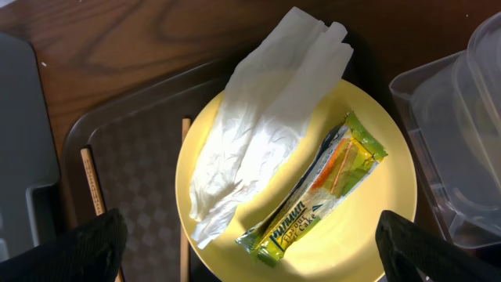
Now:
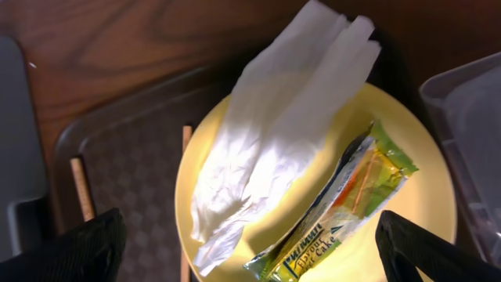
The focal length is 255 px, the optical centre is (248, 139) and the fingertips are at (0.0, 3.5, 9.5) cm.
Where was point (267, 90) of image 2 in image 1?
[256, 86]
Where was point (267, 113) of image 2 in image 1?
[257, 106]
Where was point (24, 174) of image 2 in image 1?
[39, 163]
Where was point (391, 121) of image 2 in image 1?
[363, 112]
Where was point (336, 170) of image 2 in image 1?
[316, 155]
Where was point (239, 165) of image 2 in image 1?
[232, 153]
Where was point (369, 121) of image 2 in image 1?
[345, 113]
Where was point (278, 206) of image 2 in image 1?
[266, 188]
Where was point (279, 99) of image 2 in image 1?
[267, 94]
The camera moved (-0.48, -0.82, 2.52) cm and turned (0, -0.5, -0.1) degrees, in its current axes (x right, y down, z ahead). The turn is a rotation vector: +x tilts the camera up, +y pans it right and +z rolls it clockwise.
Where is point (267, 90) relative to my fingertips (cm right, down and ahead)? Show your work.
Match in image 1: (256, 86)
Lens distortion: small
With the camera's turn undone = (256, 86) rotated by (0, 0.5, 0.1) degrees = (258, 86)
Disparity in x = 258 - 267 = -9 px, too small to triangulate
Depth ≈ 17.1 cm
Right of the camera = (x - centre x) · depth / focal length = (267 - 248) · 17.1 / 255 = 1.3 cm
Down from the camera = (y - centre y) · depth / focal length = (90 - 139) · 17.1 / 255 = -3.3 cm
From the fingertips = (right, down, depth) - fingertips = (1.3, -3.3, 17.1) - (0.0, 3.5, 9.5) = (1.3, -6.8, 7.6) cm
Is that point where the fingertips would close? no
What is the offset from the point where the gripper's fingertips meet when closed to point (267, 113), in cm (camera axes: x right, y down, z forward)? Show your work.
Match in image 1: (257, 106)
Lens distortion: small
With the camera's turn undone = (257, 106) rotated by (0, 0.5, 0.1) degrees = (259, 106)
Disparity in x = 259 - 267 = -8 px, too small to triangulate
Depth ≈ 17.4 cm
Right of the camera = (x - centre x) · depth / focal length = (267 - 248) · 17.4 / 255 = 1.3 cm
Down from the camera = (y - centre y) · depth / focal length = (113 - 139) · 17.4 / 255 = -1.8 cm
From the fingertips = (right, down, depth) - fingertips = (1.3, -1.8, 17.4) - (0.0, 3.5, 9.5) = (1.3, -5.3, 7.9) cm
Is that point where the fingertips would close? no
